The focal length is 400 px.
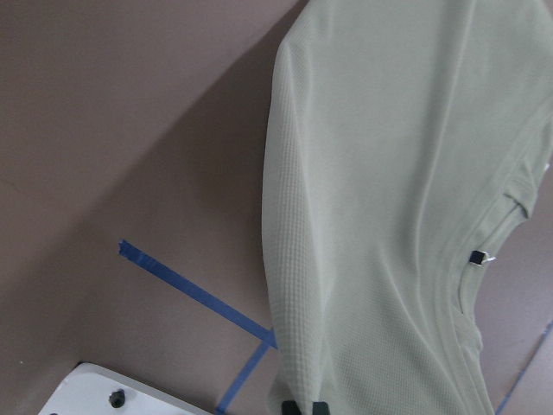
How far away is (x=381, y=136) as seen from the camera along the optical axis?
0.37 m

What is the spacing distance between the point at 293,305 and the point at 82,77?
198 mm

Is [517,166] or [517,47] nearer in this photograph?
[517,47]

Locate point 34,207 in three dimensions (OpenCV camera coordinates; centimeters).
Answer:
(-15.6, -0.1, 25.8)

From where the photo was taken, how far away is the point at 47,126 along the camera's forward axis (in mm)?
253

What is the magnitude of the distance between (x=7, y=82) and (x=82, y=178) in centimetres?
7.0

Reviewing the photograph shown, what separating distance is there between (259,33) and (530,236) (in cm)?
42.1

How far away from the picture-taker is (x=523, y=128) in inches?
17.82

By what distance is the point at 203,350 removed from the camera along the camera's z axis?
0.33 m

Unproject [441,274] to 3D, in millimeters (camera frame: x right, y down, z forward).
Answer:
(179, 70, 436)

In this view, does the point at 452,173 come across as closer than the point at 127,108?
No

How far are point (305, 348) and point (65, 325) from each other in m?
0.20

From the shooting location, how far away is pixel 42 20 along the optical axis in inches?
9.51

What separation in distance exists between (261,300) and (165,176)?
134 mm

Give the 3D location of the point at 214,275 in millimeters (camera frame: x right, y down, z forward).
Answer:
(-50, 53, 323)

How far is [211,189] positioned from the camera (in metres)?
0.31

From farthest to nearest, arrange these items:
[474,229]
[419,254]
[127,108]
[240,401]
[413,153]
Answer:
[474,229] → [419,254] → [413,153] → [240,401] → [127,108]

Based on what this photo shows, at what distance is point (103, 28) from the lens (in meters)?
0.26

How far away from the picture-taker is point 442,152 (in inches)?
16.04

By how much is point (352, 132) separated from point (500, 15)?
21.6 centimetres

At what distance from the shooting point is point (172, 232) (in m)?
0.30

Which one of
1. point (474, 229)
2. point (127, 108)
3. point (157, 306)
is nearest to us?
point (127, 108)
